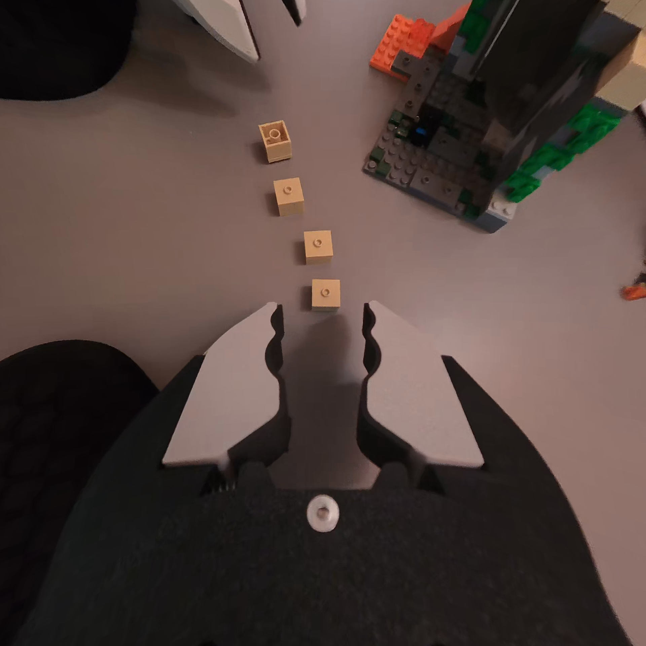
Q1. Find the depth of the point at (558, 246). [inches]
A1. 7.2

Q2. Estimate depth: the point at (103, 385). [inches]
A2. 5.4

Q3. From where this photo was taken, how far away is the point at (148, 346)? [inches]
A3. 6.1

